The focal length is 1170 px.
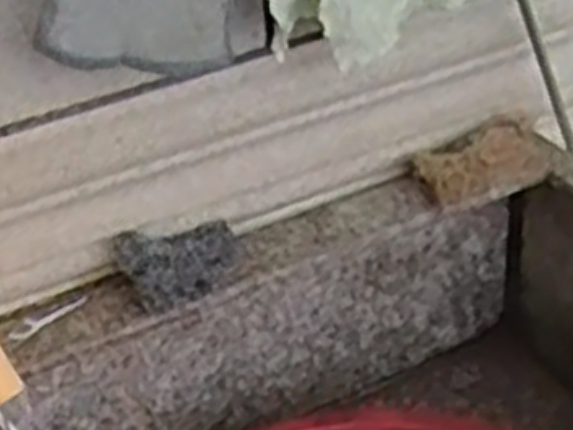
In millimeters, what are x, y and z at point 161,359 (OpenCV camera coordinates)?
(-100, 116, 937)

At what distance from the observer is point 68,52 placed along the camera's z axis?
2.361 feet

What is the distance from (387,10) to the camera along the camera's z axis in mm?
821

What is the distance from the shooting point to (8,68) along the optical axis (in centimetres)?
77.7

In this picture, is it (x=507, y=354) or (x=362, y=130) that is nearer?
(x=362, y=130)

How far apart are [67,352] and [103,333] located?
3.0 centimetres

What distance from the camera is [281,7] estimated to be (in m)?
0.794

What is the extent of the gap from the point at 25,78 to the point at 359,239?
29.0 cm

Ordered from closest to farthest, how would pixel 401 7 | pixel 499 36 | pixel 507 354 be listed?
pixel 401 7 < pixel 499 36 < pixel 507 354

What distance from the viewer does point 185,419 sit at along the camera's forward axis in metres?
0.982

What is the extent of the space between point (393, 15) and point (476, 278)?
12.78 inches

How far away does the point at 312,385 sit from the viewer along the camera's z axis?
1031 millimetres

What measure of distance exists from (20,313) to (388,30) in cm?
33.9

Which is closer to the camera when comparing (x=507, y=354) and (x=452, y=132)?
(x=452, y=132)

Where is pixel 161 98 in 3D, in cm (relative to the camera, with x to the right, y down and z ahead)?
(-9.0, -8.5, 84.8)

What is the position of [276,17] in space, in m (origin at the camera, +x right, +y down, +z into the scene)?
(-0.007, -0.133, 0.801)

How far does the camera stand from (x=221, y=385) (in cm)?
98.1

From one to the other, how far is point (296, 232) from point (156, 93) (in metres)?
0.164

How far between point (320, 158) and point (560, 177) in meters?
0.190

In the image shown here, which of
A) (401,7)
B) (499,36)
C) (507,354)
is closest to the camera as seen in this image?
(401,7)

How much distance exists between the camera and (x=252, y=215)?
0.926m

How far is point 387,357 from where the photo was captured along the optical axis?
41.99 inches
